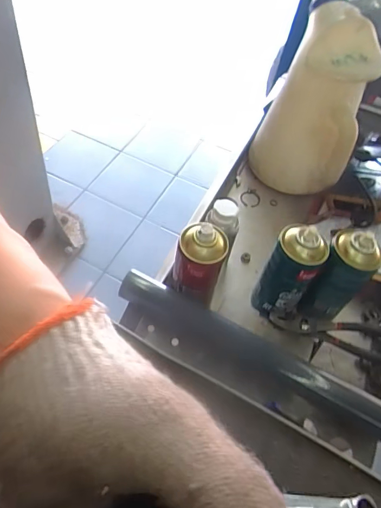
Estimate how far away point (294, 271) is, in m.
0.518
